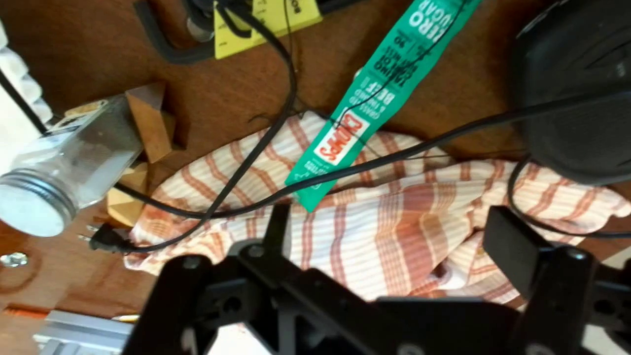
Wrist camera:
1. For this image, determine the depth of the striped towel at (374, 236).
Roughly 27.4 centimeters from the viewpoint.
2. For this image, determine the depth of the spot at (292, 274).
Roughly 9.7 centimeters from the viewpoint.
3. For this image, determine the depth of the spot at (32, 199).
Roughly 19.8 centimeters from the viewpoint.
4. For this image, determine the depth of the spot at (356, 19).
Roughly 22.9 centimeters from the viewpoint.
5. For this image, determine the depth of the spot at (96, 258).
Roughly 41.7 centimeters from the viewpoint.
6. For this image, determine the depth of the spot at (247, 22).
Roughly 20.8 centimeters from the viewpoint.
